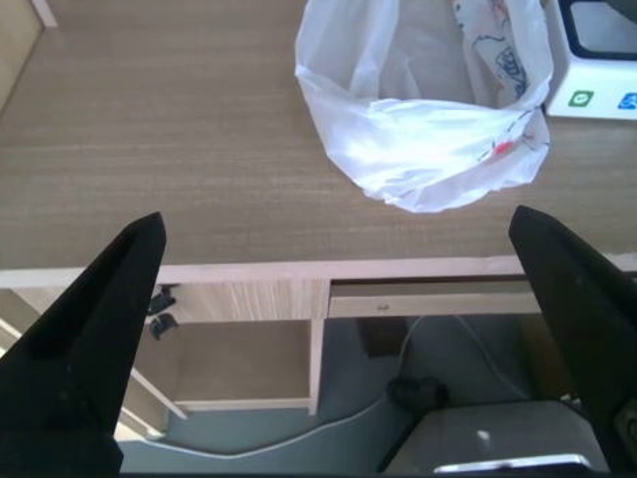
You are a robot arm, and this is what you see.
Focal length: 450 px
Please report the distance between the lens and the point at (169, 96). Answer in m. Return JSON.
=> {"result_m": 0.440}
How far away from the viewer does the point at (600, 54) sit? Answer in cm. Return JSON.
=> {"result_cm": 40.5}
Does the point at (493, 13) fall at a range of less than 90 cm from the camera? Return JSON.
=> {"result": true}
